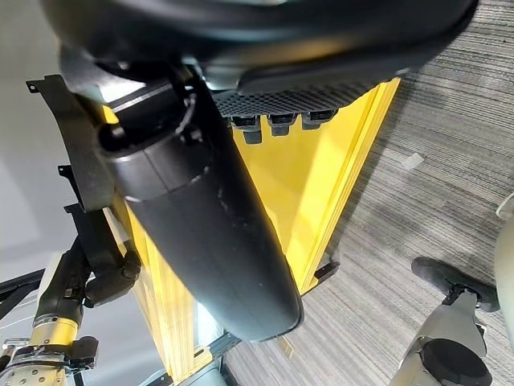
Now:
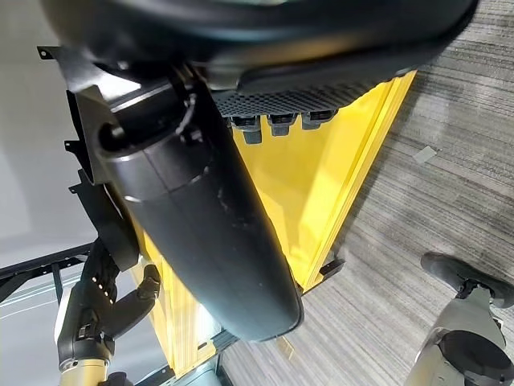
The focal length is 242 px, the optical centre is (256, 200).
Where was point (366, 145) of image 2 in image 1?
[349, 159]
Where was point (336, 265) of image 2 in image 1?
[331, 268]
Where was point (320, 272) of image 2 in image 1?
[315, 275]
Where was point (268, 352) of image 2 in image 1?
[269, 351]
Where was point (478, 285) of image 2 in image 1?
[465, 290]
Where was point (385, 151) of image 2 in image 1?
[374, 157]
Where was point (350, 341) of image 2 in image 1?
[347, 341]
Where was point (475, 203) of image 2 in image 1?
[462, 208]
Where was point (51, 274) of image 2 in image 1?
hidden
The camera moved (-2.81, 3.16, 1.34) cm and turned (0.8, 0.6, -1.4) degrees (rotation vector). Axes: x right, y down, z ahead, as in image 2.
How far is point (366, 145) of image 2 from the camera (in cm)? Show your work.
Match in image 1: (349, 159)
Lens distortion: small
Without the rotation = (349, 159) rotated by (-0.8, -0.6, 1.4) degrees = (347, 165)
Parallax in y = 165 - 145 = 20 px
Pixels from centre = 165 - 200 = -35 px
Depth = (focal length × move down - pixels from centre × move ahead) / parallax = (242 × 3.16 - (-35) × 1.34) / 20 = (764.72 - (-46.9)) / 20 = 811.62 / 20 = 40.6 cm
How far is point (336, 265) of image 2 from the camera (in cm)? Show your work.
Match in image 1: (331, 268)
Lens distortion: small
Without the rotation = (331, 268) rotated by (-0.8, -0.6, 1.4) degrees = (327, 273)
Parallax in x = 327 - 336 = -9 px, too small to triangulate
Estimated depth ≈ 82.1 cm
